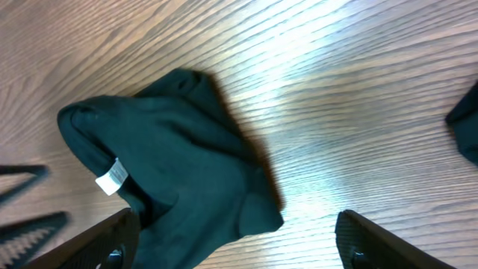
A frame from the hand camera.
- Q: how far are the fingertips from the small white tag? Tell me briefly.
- Something like 231 millimetres.
